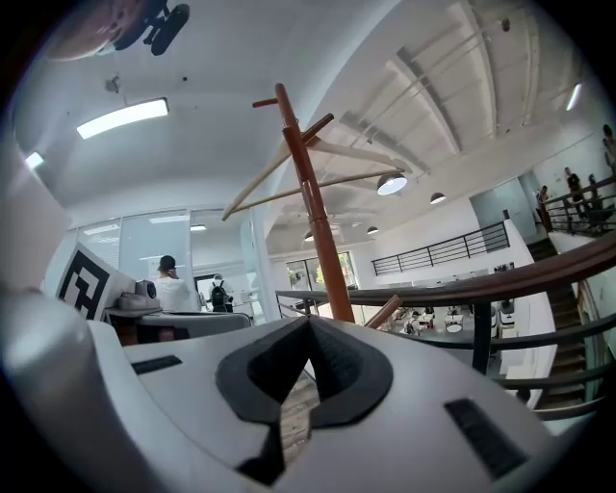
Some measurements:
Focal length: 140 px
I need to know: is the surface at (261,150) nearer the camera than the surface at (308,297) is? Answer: no
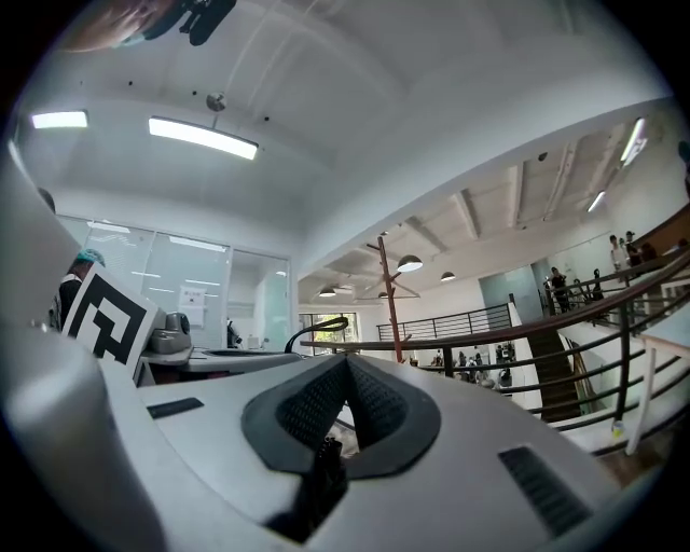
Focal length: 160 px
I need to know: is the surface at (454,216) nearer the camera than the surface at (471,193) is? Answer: no
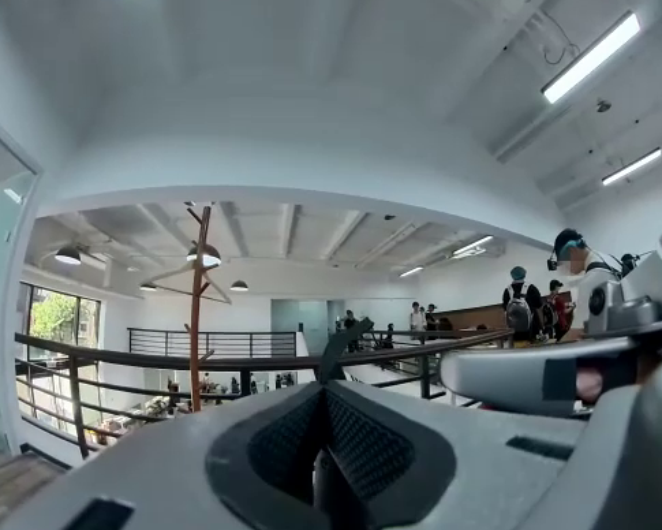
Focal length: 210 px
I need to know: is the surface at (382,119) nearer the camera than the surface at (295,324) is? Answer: yes
